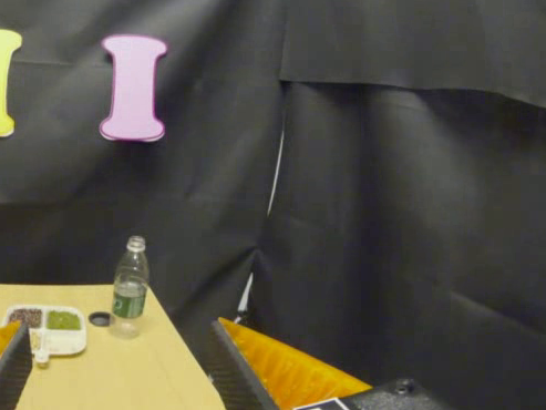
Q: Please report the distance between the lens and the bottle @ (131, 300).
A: It's 55.1 centimeters away.
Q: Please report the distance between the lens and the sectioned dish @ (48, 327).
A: It's 49.7 centimeters away.
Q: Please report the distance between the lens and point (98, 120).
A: It's 73.9 centimeters away.
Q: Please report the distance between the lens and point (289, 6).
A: It's 98.2 centimeters away.
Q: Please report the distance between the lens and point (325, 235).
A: It's 91.8 centimeters away.
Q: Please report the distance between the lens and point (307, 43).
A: It's 94.7 centimeters away.
